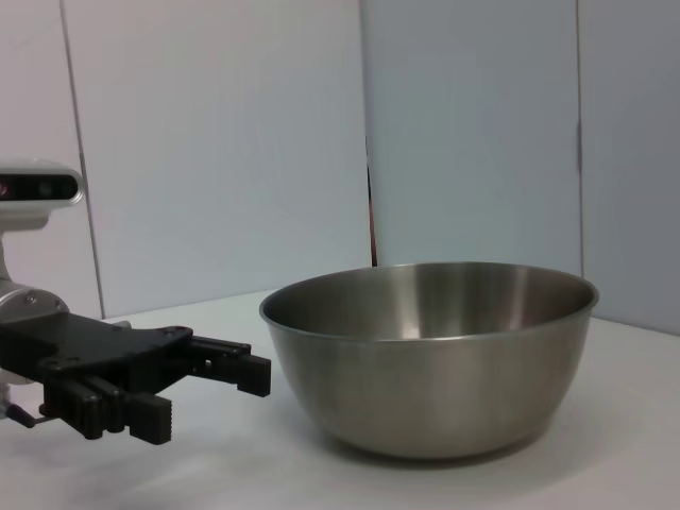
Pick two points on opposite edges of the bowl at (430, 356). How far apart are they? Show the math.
Actual size ≈ 17.7 cm
Edges: (279, 360), (579, 360)
Size in the image = 579 − 279 = 300 px
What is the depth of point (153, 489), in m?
0.377
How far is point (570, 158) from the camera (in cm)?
66.2
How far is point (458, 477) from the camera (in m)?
0.369
